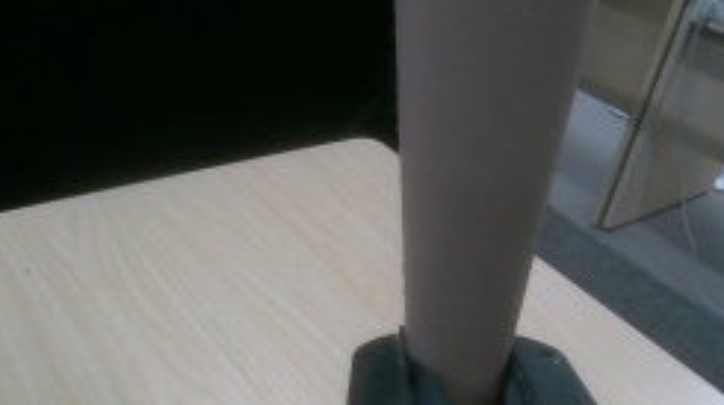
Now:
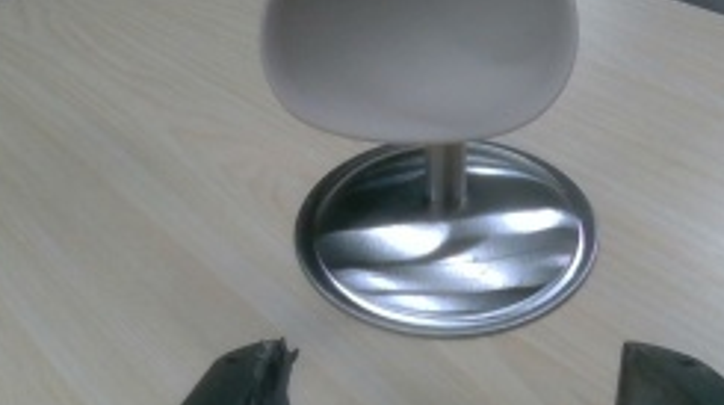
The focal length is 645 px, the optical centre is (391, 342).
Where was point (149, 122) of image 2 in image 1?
[158, 390]
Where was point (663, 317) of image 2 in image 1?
out of view
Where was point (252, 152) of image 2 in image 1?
out of view
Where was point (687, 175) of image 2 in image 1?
out of view
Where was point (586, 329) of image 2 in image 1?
out of view
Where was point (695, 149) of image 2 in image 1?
out of view
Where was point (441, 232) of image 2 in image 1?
out of view
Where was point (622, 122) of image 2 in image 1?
out of view
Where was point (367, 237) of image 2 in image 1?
out of view
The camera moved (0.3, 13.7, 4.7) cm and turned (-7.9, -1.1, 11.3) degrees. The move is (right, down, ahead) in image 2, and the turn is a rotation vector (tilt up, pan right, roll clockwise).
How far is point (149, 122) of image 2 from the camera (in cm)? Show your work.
In image 1: (158, 390)
Lens distortion: small
With the camera's turn undone = (158, 390) rotated by (7.9, 1.1, -11.3) degrees = (178, 345)
Disparity in y = 345 − 122 = 223 px
Pixels from centre = 345 − 342 = 3 px
Depth = (focal length × move down − pixels from centre × move ahead) / disparity = (645 × 13.7 − 3 × 4.7) / 223 = (8836.5 − 14.1) / 223 = 8822.4 / 223 = 39.6 cm
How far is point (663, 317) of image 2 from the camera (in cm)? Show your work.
In image 1: out of view, so can't triangulate
Estimated depth ≈ 27.8 cm
